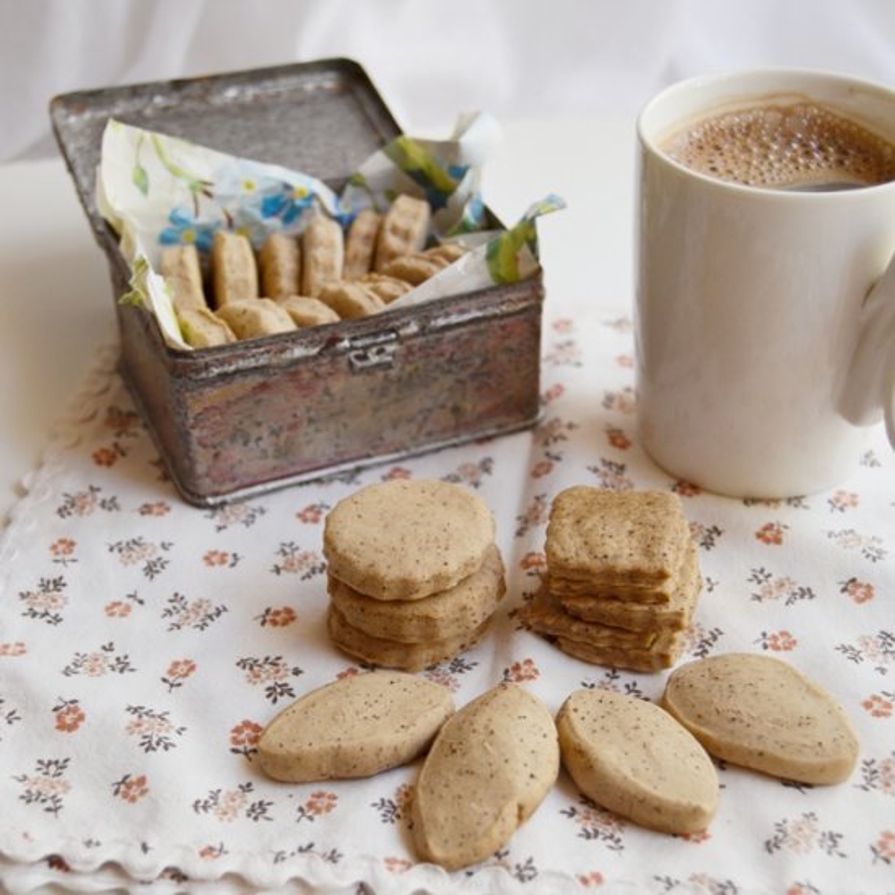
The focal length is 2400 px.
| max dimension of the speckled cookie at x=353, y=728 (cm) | 6 |
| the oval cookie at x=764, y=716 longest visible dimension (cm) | 6 |
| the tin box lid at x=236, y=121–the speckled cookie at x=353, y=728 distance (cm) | 31 |
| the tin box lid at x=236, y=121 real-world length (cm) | 12 |
